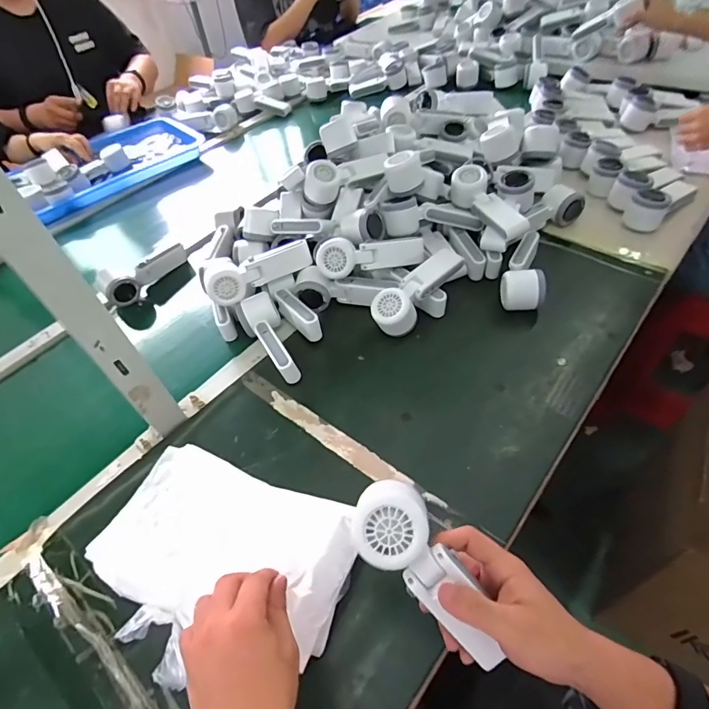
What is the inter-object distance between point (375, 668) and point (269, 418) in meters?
0.31

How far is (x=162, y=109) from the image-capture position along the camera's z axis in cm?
136.6

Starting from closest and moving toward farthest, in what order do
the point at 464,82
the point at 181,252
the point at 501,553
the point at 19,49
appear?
the point at 501,553, the point at 181,252, the point at 464,82, the point at 19,49

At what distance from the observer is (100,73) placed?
1.50 m

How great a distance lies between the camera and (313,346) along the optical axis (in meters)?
0.68

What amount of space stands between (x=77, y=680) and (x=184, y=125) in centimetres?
129.1

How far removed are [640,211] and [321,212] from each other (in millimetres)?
537

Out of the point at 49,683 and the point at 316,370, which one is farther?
the point at 316,370

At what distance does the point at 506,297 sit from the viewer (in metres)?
0.67

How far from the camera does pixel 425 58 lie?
51.15 inches

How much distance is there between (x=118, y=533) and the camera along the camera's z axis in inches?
17.55

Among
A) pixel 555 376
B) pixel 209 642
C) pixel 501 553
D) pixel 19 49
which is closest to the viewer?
pixel 209 642

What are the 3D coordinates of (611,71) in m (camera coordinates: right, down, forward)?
(0.640, -0.706, 1.120)

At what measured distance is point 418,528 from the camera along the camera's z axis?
0.33 metres

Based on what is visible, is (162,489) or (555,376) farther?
(555,376)

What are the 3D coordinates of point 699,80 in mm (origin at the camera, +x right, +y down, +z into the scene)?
(779, -619, 1013)

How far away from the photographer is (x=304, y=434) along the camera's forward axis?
579mm

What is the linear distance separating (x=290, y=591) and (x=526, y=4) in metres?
1.57

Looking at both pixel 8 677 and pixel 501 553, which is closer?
pixel 501 553

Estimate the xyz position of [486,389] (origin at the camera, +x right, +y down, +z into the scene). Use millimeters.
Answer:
(173, 46, 592)

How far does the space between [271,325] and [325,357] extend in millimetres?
96

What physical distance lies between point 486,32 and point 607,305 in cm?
101.2

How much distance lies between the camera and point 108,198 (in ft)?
3.60
